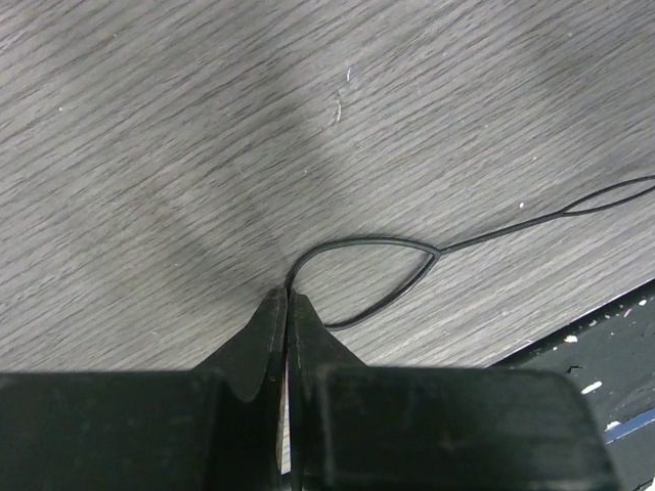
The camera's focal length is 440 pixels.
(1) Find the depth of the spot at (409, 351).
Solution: Around 0.170 m.
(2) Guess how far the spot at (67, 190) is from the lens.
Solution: Around 0.124 m.
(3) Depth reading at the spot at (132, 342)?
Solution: Around 0.145 m.
